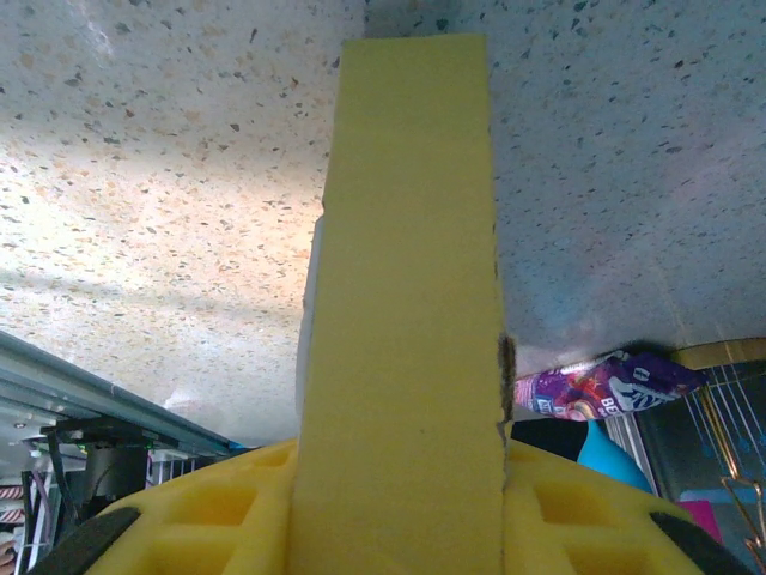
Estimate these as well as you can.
Based on the photo, the length of the purple snack packet at (599, 389) is estimated at 152 mm.
In camera coordinates, the purple snack packet at (599, 389) has a depth of 439 mm.
